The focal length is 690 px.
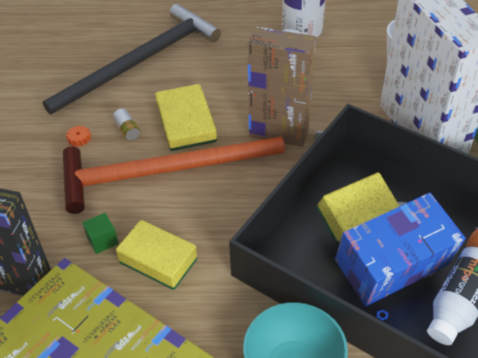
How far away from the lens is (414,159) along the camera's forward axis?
0.99 m

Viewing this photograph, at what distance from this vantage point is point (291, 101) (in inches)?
38.77

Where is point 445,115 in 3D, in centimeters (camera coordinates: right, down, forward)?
(27.9, -8.5, 92.7)

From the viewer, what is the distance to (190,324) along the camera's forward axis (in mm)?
849

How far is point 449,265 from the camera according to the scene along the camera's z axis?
2.938 feet

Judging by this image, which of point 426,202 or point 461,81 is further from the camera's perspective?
point 461,81

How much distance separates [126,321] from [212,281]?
0.465 feet

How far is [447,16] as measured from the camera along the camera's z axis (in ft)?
2.94

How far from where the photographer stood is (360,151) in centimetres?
103.4

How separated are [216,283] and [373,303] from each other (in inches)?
7.90

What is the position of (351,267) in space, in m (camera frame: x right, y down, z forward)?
(0.136, 0.107, 0.827)

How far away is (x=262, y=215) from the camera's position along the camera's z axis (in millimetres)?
885

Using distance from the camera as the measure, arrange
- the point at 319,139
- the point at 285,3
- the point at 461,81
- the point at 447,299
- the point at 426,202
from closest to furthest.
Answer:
the point at 447,299 < the point at 426,202 < the point at 461,81 < the point at 319,139 < the point at 285,3

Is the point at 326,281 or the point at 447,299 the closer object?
the point at 447,299

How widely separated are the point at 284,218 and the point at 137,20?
53.8 centimetres

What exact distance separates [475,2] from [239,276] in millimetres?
756

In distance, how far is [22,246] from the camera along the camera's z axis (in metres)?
0.80
